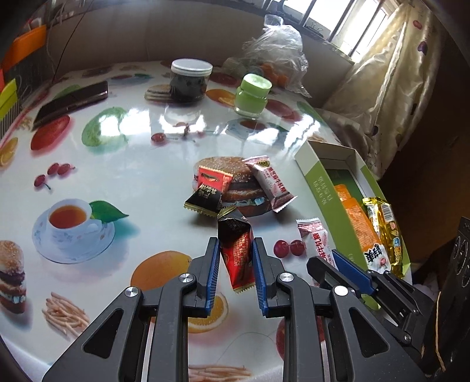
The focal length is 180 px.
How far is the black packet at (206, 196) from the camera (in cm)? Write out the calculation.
Actual span ~ 2.5 cm
Edges: (200, 213), (210, 187)
Span in pixels = sqrt((210 - 200)**2 + (213 - 187)**2) = 28 px
Distance from the camera = focal length * actual span / span in pixels = 180 * 2.5 / 28 = 16.1 cm
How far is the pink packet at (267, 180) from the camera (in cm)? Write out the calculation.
Actual span ~ 7.0 cm
Edges: (251, 157), (286, 206)
Span in pixels = sqrt((286 - 251)**2 + (206 - 157)**2) = 60 px
Distance from the camera = focal length * actual span / span in pixels = 180 * 7.0 / 60 = 21.0 cm
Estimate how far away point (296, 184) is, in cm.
23.0
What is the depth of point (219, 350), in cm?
10.7
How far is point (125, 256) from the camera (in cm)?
12.5
